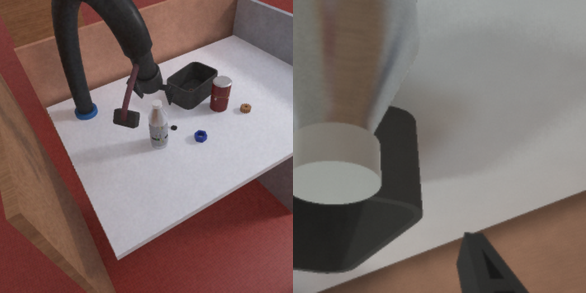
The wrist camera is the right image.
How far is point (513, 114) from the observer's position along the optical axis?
48.0cm

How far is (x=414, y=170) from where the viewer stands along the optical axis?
438mm

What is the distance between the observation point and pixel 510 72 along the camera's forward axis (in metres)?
0.43

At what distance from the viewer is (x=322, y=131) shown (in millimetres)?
160

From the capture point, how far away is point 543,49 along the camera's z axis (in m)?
0.41

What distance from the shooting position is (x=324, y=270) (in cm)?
54.7

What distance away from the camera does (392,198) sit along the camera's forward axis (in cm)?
41.1

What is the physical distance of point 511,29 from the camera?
1.266 feet
